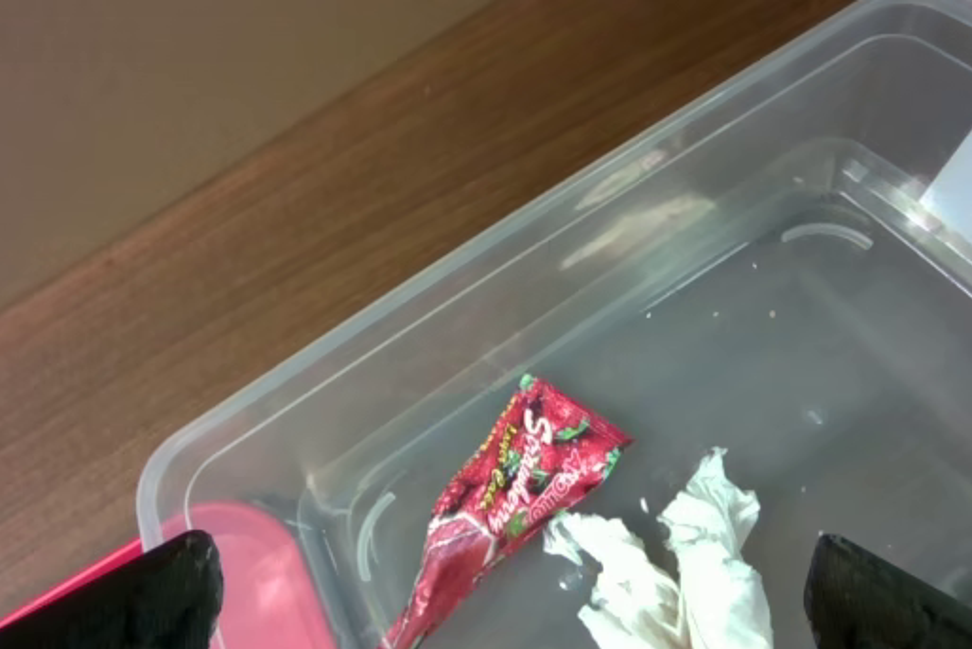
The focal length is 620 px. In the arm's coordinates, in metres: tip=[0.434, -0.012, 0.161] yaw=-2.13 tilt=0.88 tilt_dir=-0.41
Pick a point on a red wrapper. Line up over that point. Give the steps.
Red wrapper: pixel (519, 473)
Going straight down, the gripper lands at: (586, 601)
Error right in the picture: about -0.025 m
Error up in the picture: about 0.048 m
Picture right, in the arm's axes = (cos(yaw), sin(yaw)) = (cos(-2.13), sin(-2.13)) = (-0.531, -0.848)
Picture up, in the arm's axes = (-sin(yaw), cos(yaw)) = (0.848, -0.531)
Move = error right * picture right + error up * picture up = -0.025 * (-0.531, -0.848) + 0.048 * (0.848, -0.531) = (0.054, -0.004) m
New position = tip + move = (0.434, -0.012) + (0.054, -0.004) = (0.488, -0.016) m
Distance to move = sqrt(0.054^2 + (-0.004)^2) = 0.054 m
Lined up to begin with (within 0.02 m)? 0.054 >= 0.02, so no
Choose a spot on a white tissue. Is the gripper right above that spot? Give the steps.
White tissue: pixel (723, 598)
Going straight down, the gripper lands at: (586, 601)
Error right in the picture: about 0.047 m
Error up in the picture: about 0.000 m
Picture right, in the arm's axes = (cos(yaw), sin(yaw)) = (cos(-2.13), sin(-2.13)) = (-0.531, -0.848)
Picture up, in the arm's axes = (-sin(yaw), cos(yaw)) = (0.848, -0.531)
Move = error right * picture right + error up * picture up = 0.047 * (-0.531, -0.848) + 0.000 * (0.848, -0.531) = (-0.025, -0.040) m
New position = tip + move = (0.434, -0.012) + (-0.025, -0.040) = (0.409, -0.052) m
Distance to move = sqrt((-0.025)^2 + (-0.040)^2) = 0.047 m
Lined up (within 0.02 m)? 0.047 >= 0.02, so no
